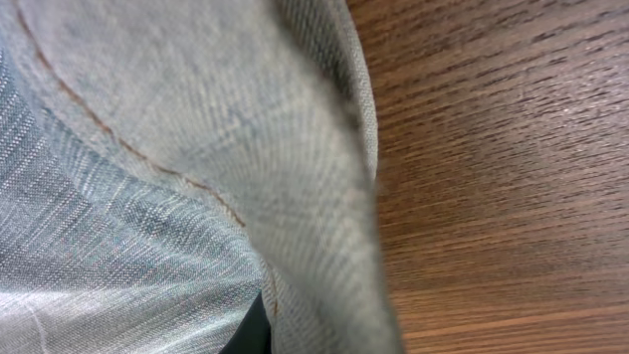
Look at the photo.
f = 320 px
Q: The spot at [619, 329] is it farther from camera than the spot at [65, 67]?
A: Yes.
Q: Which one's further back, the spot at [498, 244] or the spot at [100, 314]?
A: The spot at [100, 314].
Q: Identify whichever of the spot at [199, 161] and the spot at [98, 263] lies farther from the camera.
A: The spot at [98, 263].
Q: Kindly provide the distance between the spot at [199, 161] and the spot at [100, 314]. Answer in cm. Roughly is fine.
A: Approximately 9 cm.
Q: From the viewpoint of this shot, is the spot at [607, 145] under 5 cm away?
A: No.
